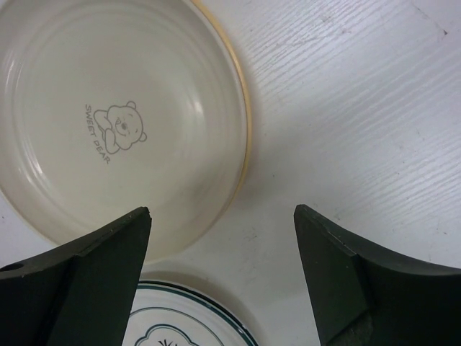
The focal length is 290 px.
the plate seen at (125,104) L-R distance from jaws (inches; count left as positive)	2.8
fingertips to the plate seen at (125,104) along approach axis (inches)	3.5
